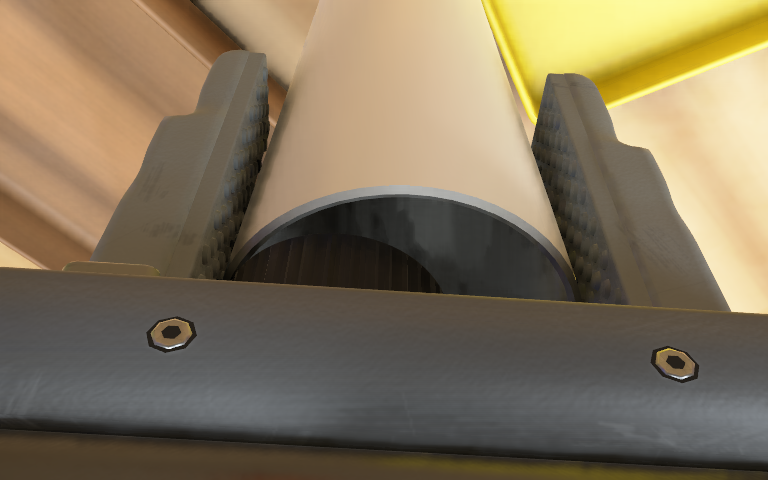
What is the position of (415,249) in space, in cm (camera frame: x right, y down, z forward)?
(0.8, 0.2, 17.8)

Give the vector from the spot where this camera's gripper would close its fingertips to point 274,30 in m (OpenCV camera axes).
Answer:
(-0.046, -0.049, 0.115)

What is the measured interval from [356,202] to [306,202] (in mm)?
85

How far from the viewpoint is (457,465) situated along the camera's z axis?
0.205 feet

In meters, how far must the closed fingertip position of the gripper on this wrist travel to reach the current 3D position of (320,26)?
0.030

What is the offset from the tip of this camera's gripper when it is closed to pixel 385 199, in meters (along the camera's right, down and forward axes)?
(-0.004, 0.019, 0.032)

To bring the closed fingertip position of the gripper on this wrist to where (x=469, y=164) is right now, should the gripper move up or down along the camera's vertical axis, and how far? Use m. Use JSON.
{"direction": "down", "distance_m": 0.019}

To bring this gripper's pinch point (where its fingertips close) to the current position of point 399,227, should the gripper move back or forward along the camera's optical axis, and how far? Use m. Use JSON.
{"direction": "forward", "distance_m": 0.024}

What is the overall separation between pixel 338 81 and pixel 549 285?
0.054m

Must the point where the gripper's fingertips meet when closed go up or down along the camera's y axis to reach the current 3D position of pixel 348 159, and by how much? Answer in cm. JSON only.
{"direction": "down", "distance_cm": 1.8}

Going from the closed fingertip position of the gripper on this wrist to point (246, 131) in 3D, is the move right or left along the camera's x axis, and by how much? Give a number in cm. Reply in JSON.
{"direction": "left", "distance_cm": 2.9}

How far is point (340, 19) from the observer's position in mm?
165

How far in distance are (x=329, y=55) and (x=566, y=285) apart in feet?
0.229

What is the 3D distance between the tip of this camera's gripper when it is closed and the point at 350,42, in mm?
19

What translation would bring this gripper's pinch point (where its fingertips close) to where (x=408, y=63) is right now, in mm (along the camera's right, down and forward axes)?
(0, -3, -25)

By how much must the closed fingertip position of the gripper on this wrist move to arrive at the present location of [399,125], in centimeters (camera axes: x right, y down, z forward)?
(-0.2, 1.2, -4.5)

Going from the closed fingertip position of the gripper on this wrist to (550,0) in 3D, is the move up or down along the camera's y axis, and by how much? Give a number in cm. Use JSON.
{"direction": "up", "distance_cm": 5.7}

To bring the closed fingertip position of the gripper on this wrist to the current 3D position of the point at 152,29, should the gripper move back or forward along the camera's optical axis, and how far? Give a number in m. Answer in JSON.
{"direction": "forward", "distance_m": 0.112}

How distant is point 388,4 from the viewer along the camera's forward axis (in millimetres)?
162

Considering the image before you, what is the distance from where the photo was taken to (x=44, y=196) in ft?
1.060
